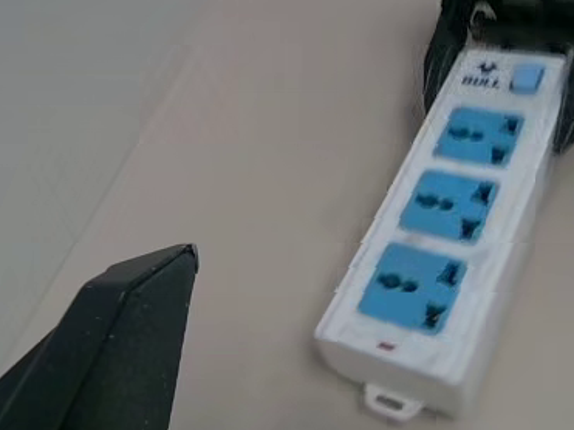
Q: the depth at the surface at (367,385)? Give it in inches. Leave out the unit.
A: 9.6
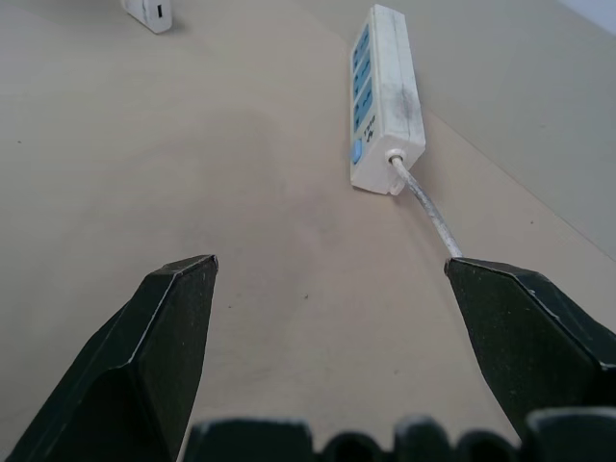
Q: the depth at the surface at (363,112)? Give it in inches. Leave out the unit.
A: 11.7
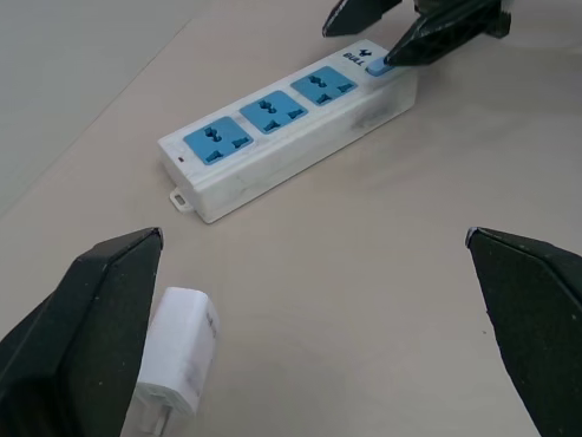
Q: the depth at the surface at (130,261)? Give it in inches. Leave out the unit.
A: 3.3
